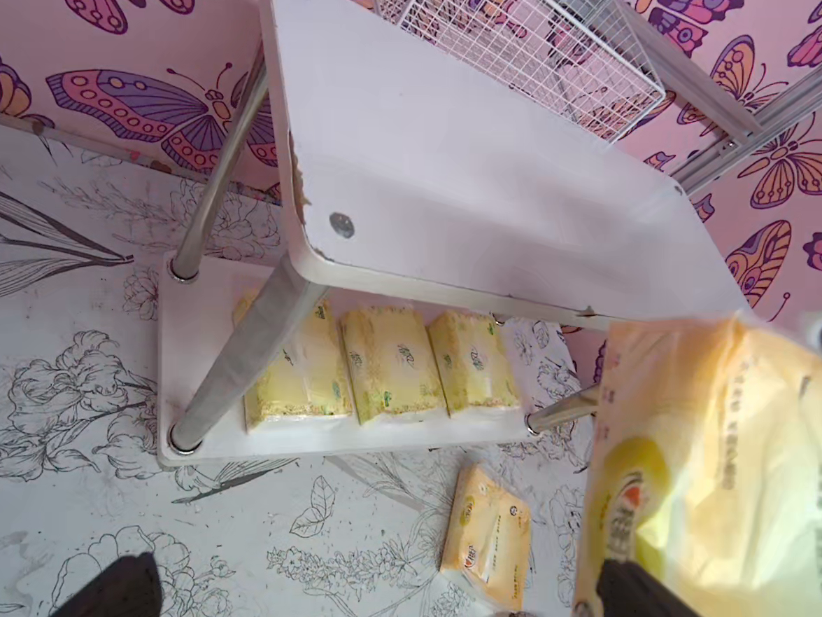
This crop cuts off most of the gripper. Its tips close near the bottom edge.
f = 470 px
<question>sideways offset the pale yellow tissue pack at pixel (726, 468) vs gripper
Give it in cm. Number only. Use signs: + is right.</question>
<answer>+9.7</answer>
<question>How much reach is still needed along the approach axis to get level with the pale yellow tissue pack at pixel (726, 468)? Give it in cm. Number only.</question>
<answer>3.7</answer>
